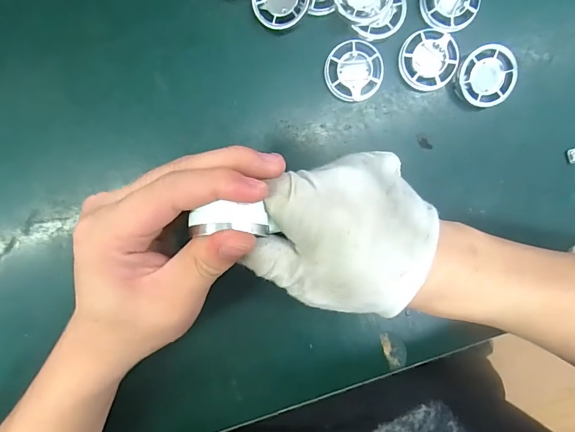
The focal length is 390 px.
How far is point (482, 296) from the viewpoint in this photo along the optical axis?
0.685 ft

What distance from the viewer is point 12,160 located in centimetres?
27.6

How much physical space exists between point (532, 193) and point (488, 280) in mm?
114

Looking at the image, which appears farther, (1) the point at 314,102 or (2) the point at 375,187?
(1) the point at 314,102

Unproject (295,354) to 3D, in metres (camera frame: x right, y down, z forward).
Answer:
(0.006, 0.103, 0.287)

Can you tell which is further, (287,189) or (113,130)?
(113,130)

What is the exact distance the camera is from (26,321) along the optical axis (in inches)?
11.61

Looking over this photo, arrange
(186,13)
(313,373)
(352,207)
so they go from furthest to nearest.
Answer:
(313,373) > (186,13) > (352,207)

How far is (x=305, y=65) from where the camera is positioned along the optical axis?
0.27 metres

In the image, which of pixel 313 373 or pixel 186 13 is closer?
pixel 186 13

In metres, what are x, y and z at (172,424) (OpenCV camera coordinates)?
(-0.089, 0.161, 0.299)

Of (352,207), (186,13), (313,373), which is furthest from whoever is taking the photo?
(313,373)

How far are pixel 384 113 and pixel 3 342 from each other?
33.0 centimetres

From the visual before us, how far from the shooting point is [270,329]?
0.28m

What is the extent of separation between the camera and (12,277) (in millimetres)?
289

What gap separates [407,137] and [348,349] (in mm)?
164

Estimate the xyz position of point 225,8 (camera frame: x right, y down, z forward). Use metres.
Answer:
(-0.042, -0.139, 0.260)

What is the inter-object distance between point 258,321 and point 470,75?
0.23 m

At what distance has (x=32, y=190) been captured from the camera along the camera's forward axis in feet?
0.92

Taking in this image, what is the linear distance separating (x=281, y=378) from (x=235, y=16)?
0.26 meters

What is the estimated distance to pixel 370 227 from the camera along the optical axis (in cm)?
18.2

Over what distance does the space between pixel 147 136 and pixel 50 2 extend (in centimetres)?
10.7

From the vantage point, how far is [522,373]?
838 millimetres
